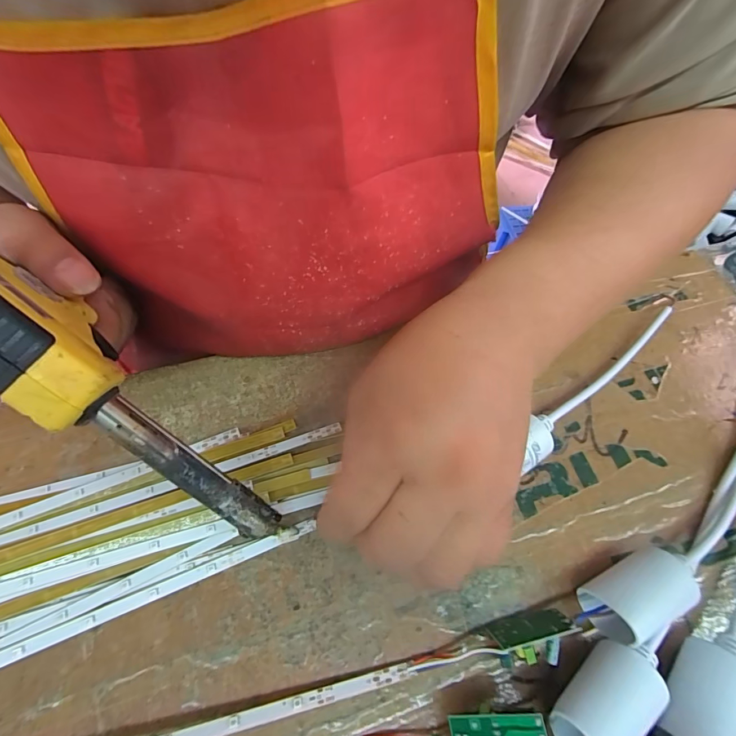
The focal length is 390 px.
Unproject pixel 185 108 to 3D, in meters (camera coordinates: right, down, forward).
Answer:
(-0.078, -0.110, 0.165)

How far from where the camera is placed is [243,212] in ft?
0.595

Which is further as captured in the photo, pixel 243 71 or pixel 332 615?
pixel 332 615

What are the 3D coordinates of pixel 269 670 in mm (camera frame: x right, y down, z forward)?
(-44, 135, 173)

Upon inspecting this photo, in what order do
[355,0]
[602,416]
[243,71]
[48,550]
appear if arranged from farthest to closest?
1. [602,416]
2. [48,550]
3. [243,71]
4. [355,0]

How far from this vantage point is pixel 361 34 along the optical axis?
13.1 centimetres

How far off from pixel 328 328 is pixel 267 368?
53mm

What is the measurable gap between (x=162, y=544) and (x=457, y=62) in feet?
0.806

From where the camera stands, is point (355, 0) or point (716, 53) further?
point (716, 53)

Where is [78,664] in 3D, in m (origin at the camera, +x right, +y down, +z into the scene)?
(-0.127, 0.130, 0.171)

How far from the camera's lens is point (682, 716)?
0.521 ft

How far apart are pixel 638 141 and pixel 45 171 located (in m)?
0.298

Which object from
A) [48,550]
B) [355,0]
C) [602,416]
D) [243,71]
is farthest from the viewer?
[602,416]

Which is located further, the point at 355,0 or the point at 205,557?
the point at 205,557

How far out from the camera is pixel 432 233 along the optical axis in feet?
0.697

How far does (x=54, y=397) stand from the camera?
137mm

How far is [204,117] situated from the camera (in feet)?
0.546

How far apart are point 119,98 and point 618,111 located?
0.249 meters

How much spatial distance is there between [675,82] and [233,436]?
11.51 inches

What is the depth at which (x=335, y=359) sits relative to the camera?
251 mm

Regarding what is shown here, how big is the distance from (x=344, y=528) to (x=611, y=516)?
0.511ft

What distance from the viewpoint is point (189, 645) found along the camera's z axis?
17.6cm

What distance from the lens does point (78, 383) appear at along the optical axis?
14.0 cm
